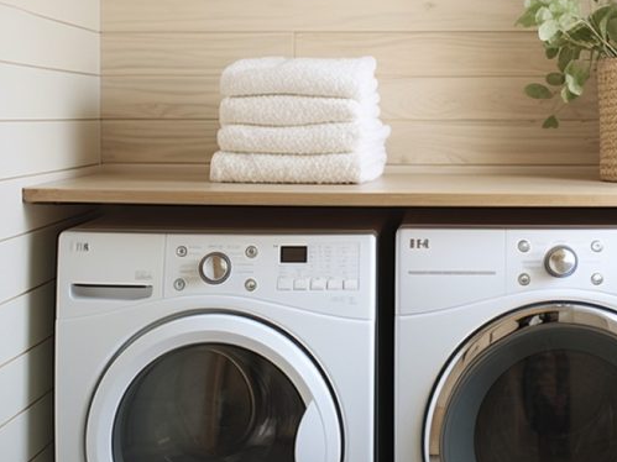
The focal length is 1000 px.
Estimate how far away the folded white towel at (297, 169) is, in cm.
192.5
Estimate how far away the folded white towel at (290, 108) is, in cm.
191.7
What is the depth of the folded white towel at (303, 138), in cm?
191.9
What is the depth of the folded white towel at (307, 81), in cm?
192.5
